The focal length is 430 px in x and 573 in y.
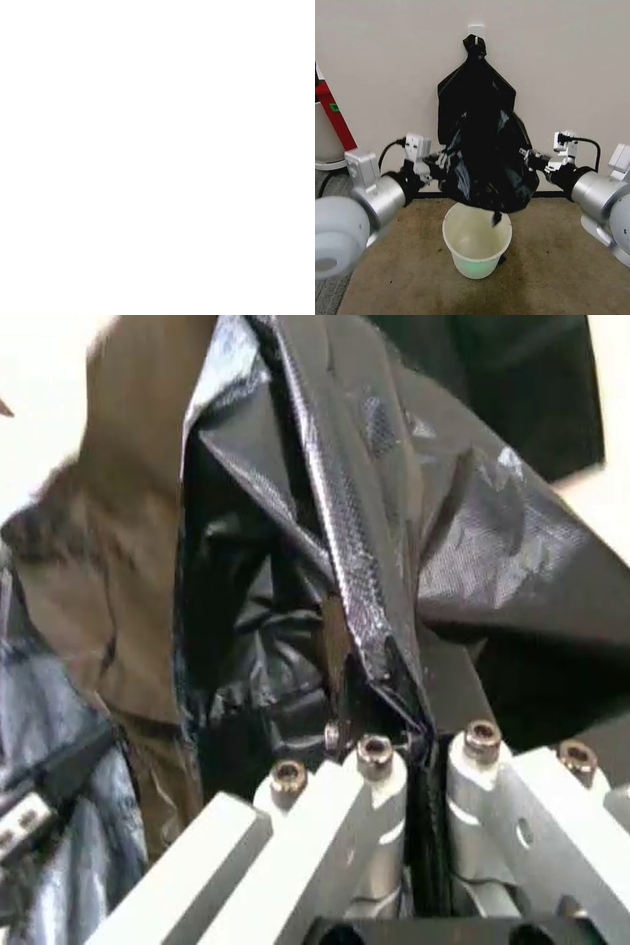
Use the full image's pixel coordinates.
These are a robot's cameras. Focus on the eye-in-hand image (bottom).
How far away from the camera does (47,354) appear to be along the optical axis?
1.801 ft

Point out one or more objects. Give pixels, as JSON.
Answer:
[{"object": "bag", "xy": [366, 578]}]

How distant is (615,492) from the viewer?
405mm

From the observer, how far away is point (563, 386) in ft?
1.092

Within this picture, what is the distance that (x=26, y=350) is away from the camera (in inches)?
21.81

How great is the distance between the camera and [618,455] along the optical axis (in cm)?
38.4

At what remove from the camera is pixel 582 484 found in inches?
16.24

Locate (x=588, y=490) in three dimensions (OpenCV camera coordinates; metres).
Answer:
(0.282, -0.108, 0.413)

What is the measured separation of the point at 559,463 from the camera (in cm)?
36.9

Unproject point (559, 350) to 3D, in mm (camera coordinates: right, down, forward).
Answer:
(195, -167, 320)

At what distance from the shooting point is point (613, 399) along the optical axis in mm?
357
